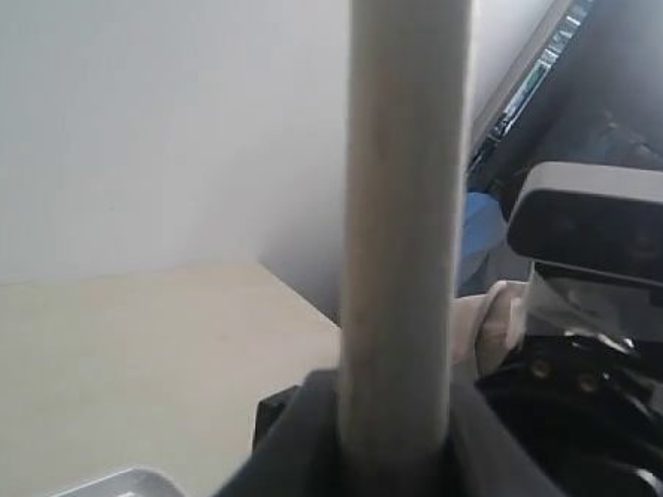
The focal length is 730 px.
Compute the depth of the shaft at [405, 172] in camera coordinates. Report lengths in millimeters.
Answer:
78 millimeters
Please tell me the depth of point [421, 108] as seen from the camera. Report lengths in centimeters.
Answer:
7.6 centimeters
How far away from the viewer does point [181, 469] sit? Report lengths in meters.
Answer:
0.564 meters
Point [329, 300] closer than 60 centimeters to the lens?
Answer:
no
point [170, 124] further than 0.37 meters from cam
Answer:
yes
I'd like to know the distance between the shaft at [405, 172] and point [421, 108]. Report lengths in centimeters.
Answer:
0.7 centimeters
